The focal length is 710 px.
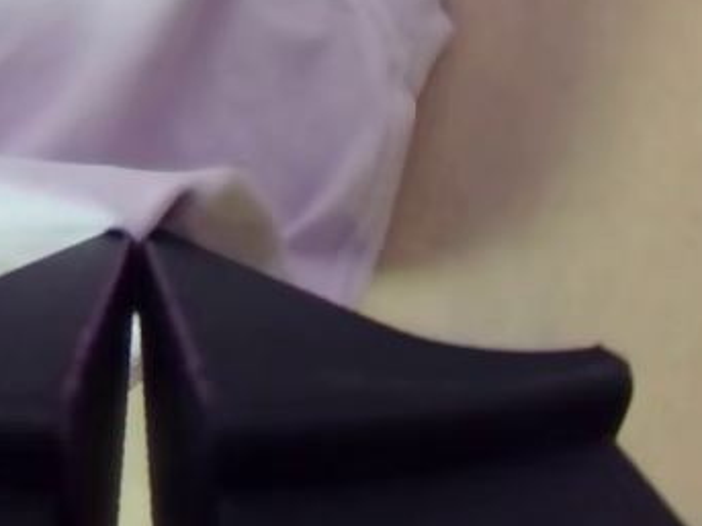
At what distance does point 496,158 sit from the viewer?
24.2 centimetres

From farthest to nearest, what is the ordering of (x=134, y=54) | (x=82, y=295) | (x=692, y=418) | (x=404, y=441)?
(x=692, y=418), (x=134, y=54), (x=82, y=295), (x=404, y=441)

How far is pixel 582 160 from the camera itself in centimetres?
24.2

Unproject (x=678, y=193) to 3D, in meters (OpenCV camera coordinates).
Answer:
(0.125, -0.017, 0.245)

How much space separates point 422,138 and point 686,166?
4.09 inches

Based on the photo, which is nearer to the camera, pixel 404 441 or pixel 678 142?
pixel 404 441

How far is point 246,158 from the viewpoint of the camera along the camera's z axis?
0.761 ft

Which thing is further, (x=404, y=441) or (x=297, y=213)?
(x=297, y=213)

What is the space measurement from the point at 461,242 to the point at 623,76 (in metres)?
0.082

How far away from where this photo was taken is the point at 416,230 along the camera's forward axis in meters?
0.249

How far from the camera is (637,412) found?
27.0 centimetres

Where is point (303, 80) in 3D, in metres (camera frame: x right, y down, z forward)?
(-0.015, -0.061, 0.232)

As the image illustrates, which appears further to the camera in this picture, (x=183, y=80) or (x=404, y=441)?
(x=183, y=80)

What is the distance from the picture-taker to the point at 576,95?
0.775ft

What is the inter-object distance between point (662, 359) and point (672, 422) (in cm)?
3.2

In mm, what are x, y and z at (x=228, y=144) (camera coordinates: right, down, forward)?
(-41, -40, 231)

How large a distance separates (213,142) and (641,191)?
0.157 meters

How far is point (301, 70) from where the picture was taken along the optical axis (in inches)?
9.14

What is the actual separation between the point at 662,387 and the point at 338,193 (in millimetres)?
158

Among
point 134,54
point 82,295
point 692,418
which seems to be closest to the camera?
point 82,295

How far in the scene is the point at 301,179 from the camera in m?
0.235

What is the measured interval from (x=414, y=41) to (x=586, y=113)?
0.068 metres

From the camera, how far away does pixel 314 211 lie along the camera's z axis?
237 mm
